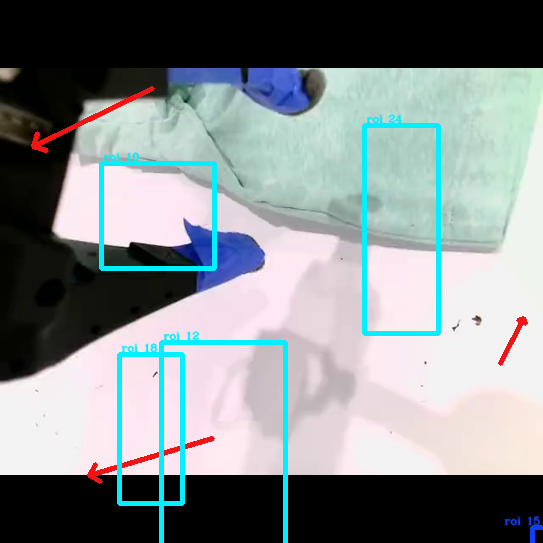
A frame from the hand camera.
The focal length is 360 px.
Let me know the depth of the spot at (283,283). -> Close to 6.9 inches.
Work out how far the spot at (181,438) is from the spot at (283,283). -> I get 4.0 inches.
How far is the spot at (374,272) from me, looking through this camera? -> Maybe 6.0 inches.
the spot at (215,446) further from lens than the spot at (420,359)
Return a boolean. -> true
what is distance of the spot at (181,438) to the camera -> It's roughly 7.4 inches from the lens.
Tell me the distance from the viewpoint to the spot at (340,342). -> 6.1 inches or so.
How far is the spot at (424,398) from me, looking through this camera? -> 5.2 inches.
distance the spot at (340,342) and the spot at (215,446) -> Estimated: 3.3 inches.
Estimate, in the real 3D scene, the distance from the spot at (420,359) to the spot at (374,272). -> About 1.6 inches, straight-line.
